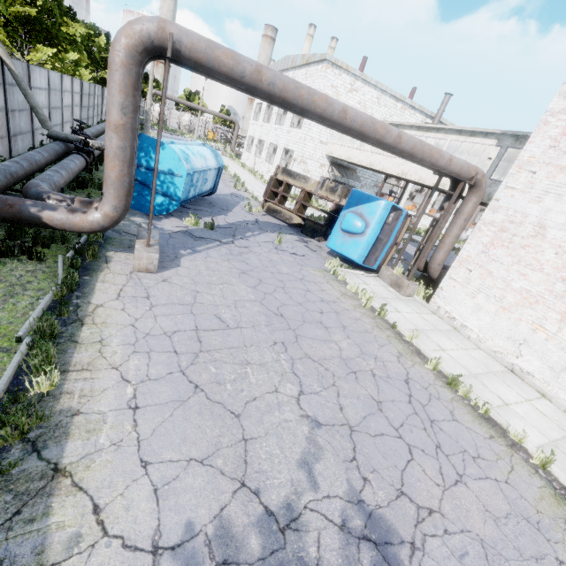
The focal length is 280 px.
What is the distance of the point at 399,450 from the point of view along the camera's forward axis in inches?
192

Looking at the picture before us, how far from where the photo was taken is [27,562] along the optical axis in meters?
2.56

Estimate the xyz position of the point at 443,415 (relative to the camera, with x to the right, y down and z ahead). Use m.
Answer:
(3.43, 2.83, 6.05)

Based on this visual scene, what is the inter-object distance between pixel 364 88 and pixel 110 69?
25.9 meters

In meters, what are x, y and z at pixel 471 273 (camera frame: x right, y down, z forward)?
(6.85, -0.34, 10.27)

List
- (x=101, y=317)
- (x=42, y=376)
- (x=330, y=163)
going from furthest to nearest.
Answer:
(x=330, y=163)
(x=101, y=317)
(x=42, y=376)

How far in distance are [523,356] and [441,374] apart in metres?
3.48

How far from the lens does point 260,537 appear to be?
127 inches

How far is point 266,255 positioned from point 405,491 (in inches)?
338

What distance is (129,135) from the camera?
237 inches

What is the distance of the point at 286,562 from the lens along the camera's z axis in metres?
3.12

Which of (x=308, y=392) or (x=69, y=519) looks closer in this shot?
(x=69, y=519)

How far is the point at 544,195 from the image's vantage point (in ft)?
28.2

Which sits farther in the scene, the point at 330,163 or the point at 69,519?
the point at 330,163

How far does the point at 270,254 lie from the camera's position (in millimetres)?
11508

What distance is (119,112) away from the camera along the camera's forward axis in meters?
5.72

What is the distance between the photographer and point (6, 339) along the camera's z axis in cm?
448

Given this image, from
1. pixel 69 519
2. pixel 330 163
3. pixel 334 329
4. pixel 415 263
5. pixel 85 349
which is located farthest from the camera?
pixel 330 163

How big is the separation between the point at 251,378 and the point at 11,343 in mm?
3871

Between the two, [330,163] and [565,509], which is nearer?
[565,509]

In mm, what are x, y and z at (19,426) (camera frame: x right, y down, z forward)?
(-3054, 1662, 3273)

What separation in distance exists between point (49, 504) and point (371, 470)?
4125 mm

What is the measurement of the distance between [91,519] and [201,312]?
4103 millimetres
